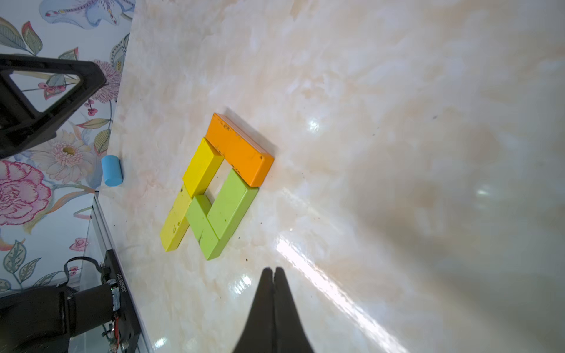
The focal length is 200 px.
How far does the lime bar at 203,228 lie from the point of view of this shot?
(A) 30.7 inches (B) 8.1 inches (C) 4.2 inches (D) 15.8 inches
(B) 8.1 inches

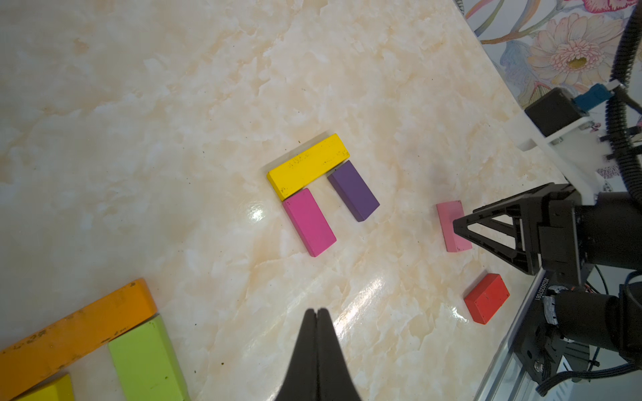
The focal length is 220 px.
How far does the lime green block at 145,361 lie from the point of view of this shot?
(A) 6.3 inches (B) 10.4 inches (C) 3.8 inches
(A) 6.3 inches

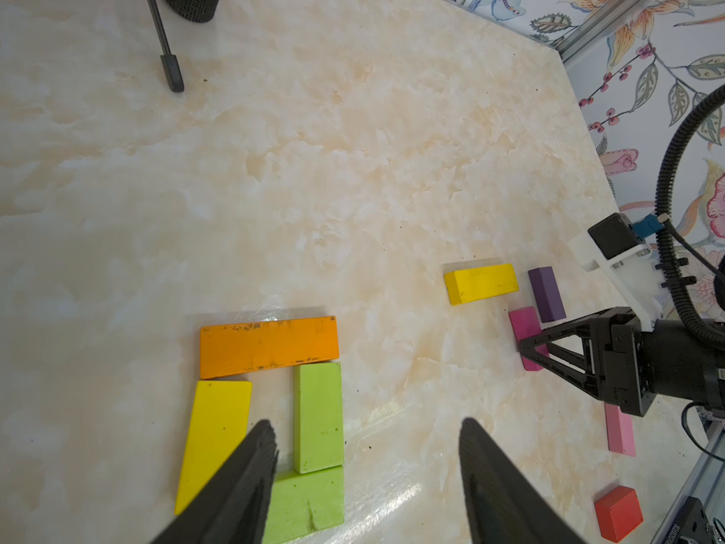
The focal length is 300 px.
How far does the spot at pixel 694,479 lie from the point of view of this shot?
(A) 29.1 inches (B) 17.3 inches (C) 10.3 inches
(B) 17.3 inches

